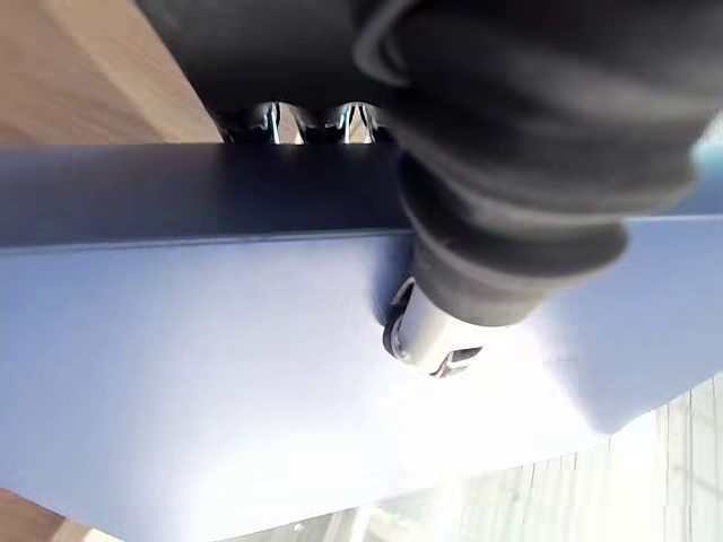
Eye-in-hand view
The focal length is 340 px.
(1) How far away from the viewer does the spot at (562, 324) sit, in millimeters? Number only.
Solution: 116
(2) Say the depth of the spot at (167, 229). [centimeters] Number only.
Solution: 7
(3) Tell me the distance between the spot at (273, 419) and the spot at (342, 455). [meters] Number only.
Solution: 0.06
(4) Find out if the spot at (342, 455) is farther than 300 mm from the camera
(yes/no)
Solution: No.
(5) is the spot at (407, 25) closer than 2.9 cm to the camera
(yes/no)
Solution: No.
